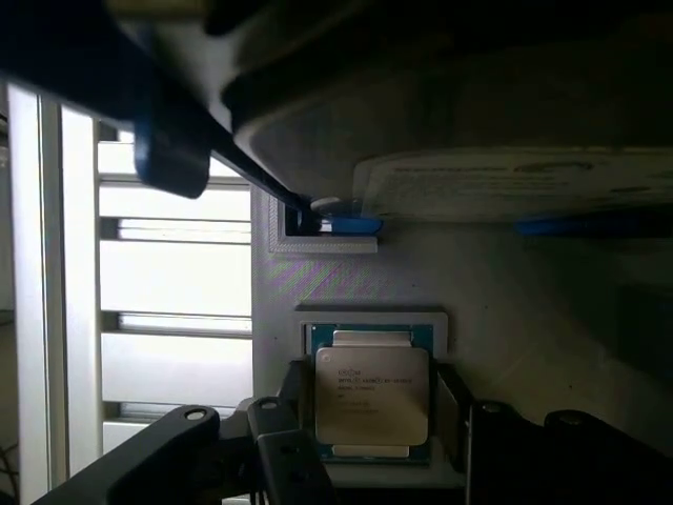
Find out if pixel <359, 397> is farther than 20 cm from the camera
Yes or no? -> No
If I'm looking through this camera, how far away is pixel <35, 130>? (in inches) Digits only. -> 6.6
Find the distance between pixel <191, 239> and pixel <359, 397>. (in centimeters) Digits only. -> 9.2
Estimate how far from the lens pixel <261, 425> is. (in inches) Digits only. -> 3.8
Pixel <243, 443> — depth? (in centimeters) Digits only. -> 9.7
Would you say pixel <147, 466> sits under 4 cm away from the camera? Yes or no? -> No
